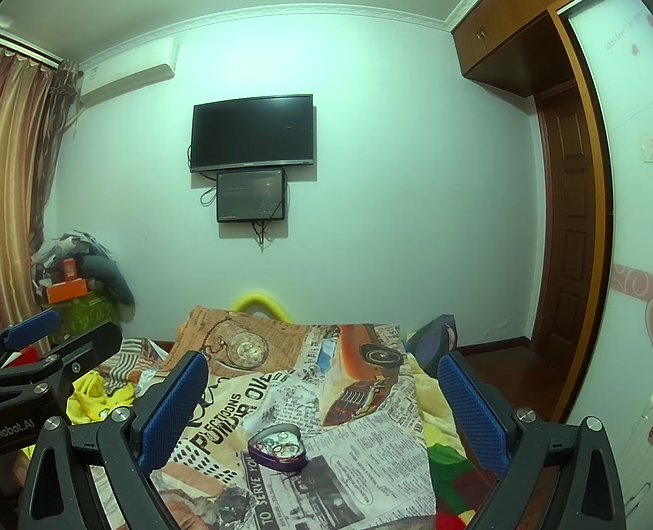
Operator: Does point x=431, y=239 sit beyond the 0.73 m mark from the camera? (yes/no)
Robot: Yes
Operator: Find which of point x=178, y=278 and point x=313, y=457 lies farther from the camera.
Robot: Point x=178, y=278
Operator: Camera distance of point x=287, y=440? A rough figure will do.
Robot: 0.4 m
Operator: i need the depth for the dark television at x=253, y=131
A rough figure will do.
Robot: 1.4 m
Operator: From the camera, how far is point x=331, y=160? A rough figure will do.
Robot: 1.6 m
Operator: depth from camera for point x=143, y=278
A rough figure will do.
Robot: 1.6 m
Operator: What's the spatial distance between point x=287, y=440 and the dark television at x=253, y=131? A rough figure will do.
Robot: 1.5 m
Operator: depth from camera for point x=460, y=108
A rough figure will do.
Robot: 1.6 m
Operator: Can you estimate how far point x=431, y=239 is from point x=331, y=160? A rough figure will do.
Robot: 0.8 m
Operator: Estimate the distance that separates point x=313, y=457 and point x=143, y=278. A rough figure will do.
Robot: 1.7 m
